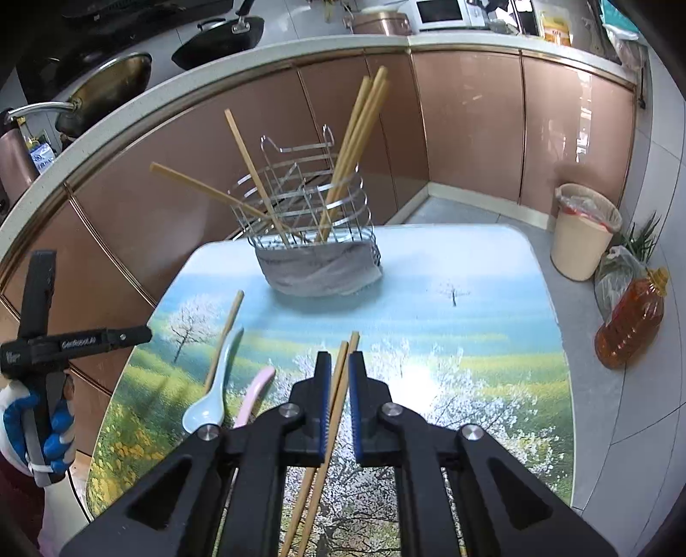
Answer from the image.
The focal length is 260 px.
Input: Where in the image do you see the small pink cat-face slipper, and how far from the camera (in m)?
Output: I can't answer that: there isn't a small pink cat-face slipper in the photo.
Input: From where this photo was taken, how far away is the pink spoon? Use a full sentence.
Output: The range from the camera to the pink spoon is 0.240 meters.
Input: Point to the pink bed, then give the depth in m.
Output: The camera can't see the pink bed from here.
